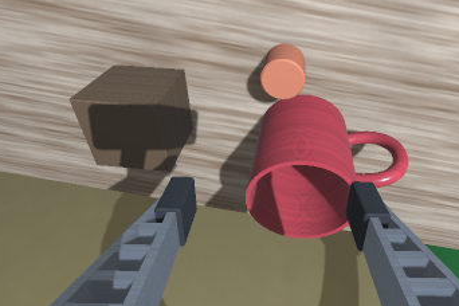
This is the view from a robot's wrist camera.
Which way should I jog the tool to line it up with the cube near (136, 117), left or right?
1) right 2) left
2) left
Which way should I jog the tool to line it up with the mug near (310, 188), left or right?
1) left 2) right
2) right
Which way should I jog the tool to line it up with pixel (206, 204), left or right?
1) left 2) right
1) left
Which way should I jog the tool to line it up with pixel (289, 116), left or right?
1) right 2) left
1) right
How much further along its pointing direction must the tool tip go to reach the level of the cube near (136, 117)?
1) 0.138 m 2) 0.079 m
2) 0.079 m
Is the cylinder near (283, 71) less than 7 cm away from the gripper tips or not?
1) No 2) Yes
1) No
